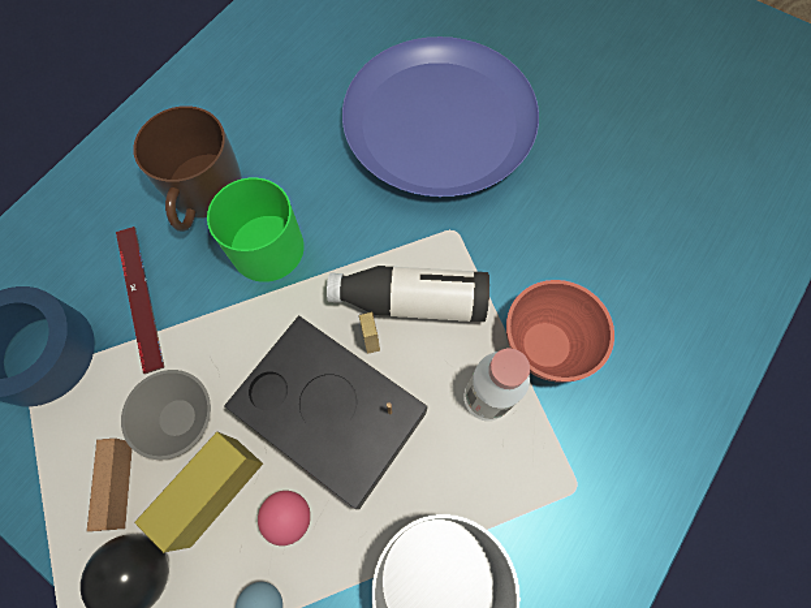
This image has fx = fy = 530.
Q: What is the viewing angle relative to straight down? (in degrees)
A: 21
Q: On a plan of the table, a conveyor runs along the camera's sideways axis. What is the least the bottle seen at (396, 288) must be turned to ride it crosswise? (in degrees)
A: 86
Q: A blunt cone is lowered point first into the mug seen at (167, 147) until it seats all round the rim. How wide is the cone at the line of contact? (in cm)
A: 8.9
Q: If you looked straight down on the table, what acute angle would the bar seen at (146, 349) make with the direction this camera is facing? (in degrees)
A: 20
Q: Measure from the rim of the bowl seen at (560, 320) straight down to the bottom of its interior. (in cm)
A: 5.1
